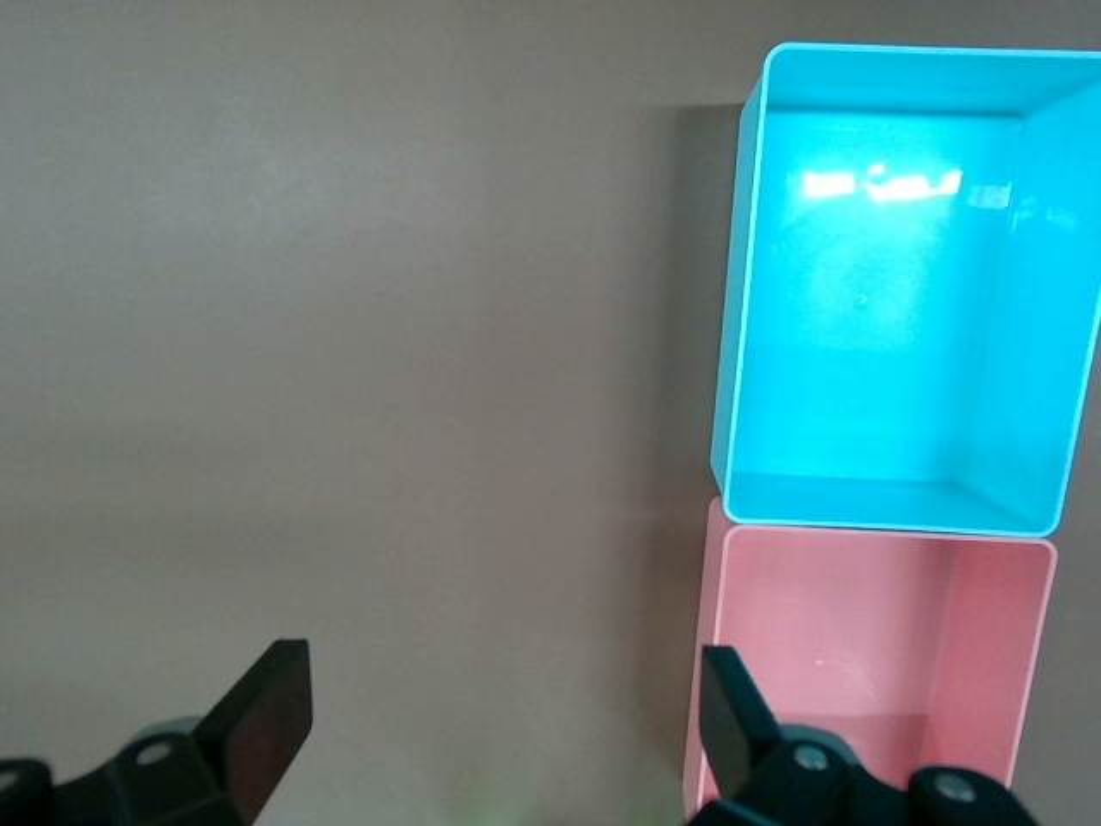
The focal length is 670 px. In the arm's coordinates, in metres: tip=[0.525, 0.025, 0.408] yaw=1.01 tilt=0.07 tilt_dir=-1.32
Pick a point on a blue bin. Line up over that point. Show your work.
Blue bin: at (745, 291)
Spot straight below the gripper: (559, 407)
Gap right in the picture ~ 0.129 m
Gap up in the picture ~ 0.093 m
Picture right, in the arm's axes = (cos(yaw), sin(yaw)) = (cos(1.01), sin(1.01)) = (0.532, 0.847)
Picture up, in the arm's axes = (-sin(yaw), cos(yaw)) = (-0.847, 0.532)
Move = gap right * picture right + gap up * picture up = 0.129 * (0.532, 0.847) + 0.093 * (-0.847, 0.532) = (-0.010, 0.159) m
Goal = tip + move = (0.525, 0.025) + (-0.010, 0.159) = (0.515, 0.184) m
Distance to move = sqrt((-0.010)**2 + 0.159**2) = 0.159 m
Lined up to begin with (within 0.02 m)? 0.159 >= 0.02, so no
